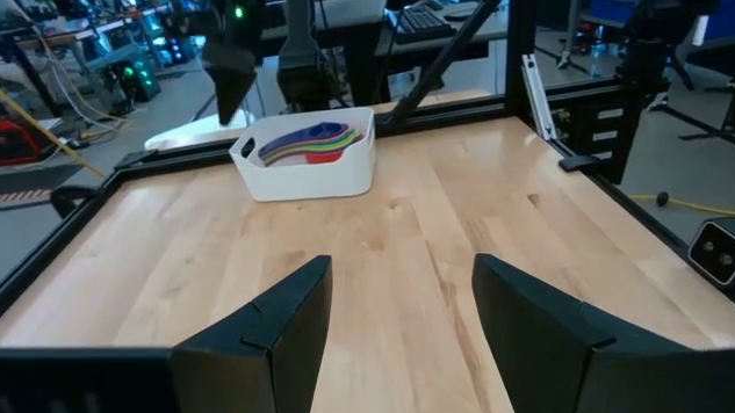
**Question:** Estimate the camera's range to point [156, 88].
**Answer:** approx. 465.7 centimeters

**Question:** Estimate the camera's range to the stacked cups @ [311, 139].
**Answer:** approx. 55.2 centimeters

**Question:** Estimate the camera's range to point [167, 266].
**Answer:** approx. 46.0 centimeters

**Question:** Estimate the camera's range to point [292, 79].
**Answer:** approx. 60.6 centimeters

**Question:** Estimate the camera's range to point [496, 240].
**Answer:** approx. 41.0 centimeters

